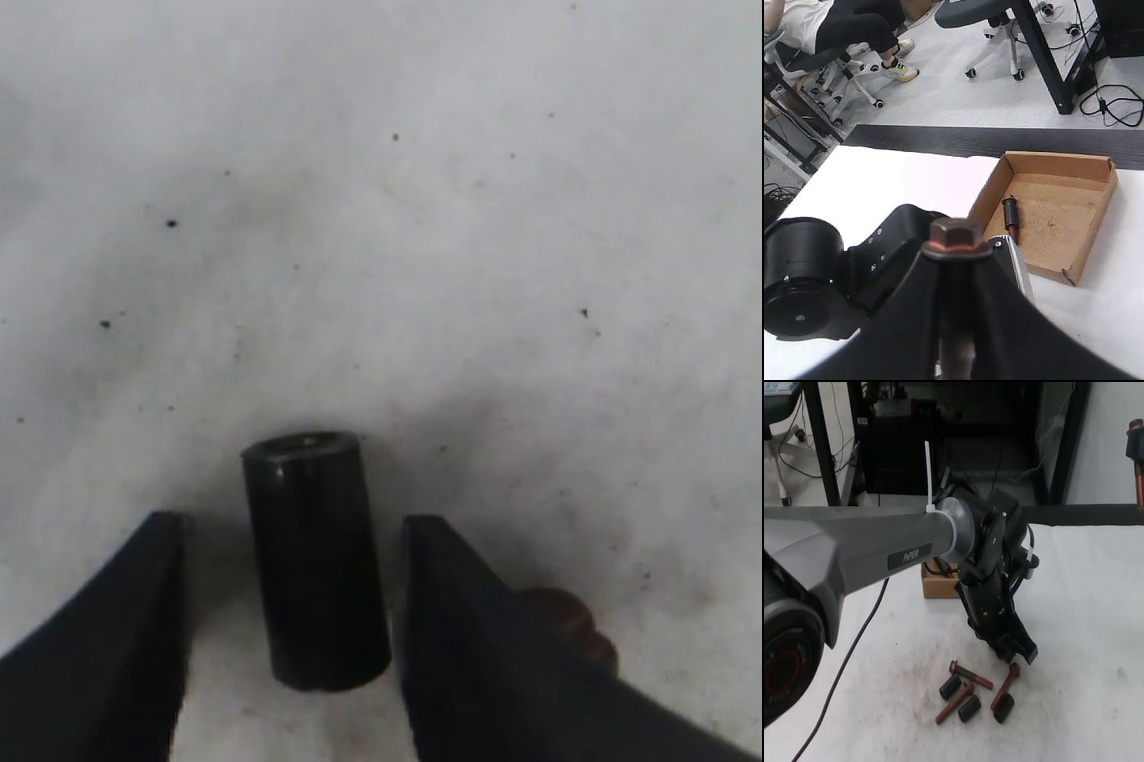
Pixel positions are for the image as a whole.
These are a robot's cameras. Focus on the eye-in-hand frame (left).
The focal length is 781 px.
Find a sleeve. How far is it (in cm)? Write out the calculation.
Location: (316, 556)
Endpoints: (298, 433), (336, 691)
Apparent span = √((336 - 298)² + (691 - 433)²) = 261 px
Physical span ≈ 3.8 cm
Depth = focal length × physical span / apparent span = 781 × 3.8 / 261 = 11.4 cm
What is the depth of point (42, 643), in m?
0.08
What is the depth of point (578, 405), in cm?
13.3
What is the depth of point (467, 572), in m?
0.10
